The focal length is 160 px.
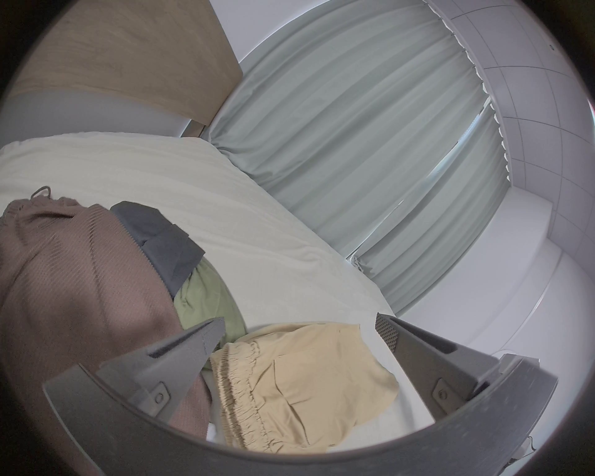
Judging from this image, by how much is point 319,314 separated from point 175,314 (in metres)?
0.352

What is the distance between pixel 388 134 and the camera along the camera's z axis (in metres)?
0.916

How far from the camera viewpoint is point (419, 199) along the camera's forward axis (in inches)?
44.80

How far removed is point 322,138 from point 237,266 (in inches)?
38.89

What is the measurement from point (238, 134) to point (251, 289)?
96.7cm

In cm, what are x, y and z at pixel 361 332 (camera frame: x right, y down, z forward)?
(22.6, 33.4, 49.0)

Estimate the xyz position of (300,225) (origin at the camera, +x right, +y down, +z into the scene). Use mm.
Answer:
(23, -79, 1046)

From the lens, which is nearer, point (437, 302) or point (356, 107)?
point (356, 107)

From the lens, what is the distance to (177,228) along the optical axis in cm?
20.3

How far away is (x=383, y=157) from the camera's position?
995 mm

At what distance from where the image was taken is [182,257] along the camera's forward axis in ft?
0.588

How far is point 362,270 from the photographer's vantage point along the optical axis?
4.767ft

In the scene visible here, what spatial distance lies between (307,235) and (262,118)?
778 mm

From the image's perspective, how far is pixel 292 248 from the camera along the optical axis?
61.6 centimetres

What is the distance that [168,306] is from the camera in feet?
0.418

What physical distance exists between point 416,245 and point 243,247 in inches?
64.77

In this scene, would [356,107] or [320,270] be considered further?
[356,107]

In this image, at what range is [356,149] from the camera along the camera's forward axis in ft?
3.163

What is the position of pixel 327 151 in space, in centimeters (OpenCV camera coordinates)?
(20.0, -57.1, 97.9)

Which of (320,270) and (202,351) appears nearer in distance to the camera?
(202,351)

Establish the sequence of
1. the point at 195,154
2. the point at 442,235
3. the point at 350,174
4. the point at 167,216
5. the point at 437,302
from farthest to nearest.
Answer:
the point at 437,302 → the point at 442,235 → the point at 350,174 → the point at 195,154 → the point at 167,216

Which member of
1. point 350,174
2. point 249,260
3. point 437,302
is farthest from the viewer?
point 437,302

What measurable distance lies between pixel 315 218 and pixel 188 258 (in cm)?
105.4
